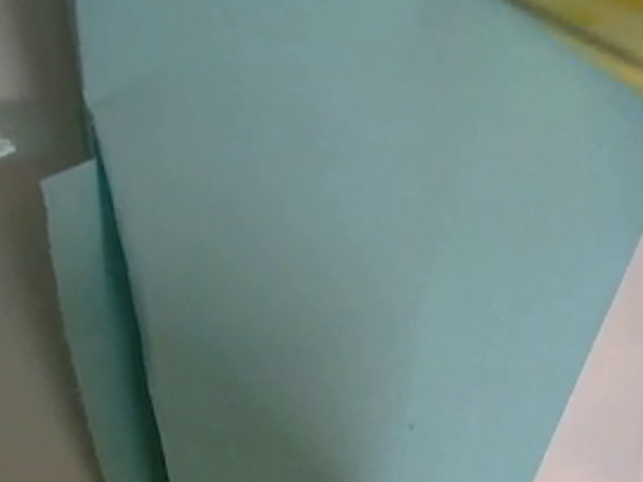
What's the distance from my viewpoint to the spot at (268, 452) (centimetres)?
About 8.6 cm.

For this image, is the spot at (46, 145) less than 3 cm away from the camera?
No.

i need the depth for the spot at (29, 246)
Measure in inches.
About 2.7 in.

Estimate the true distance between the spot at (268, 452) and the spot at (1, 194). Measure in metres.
About 0.034 m.

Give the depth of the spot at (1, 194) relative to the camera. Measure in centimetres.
About 6.8 cm.

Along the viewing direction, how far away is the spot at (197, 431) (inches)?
About 3.2 in.

